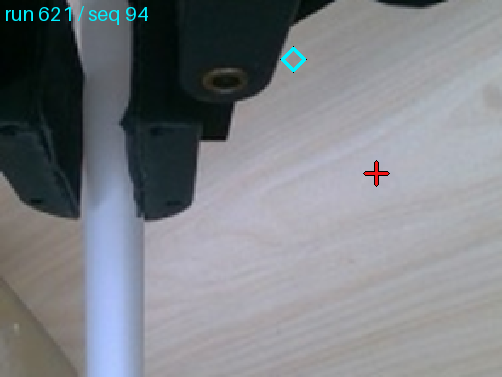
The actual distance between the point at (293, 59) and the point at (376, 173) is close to 55 mm.
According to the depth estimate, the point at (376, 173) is 231 mm from the camera.
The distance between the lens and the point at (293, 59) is 211 mm.
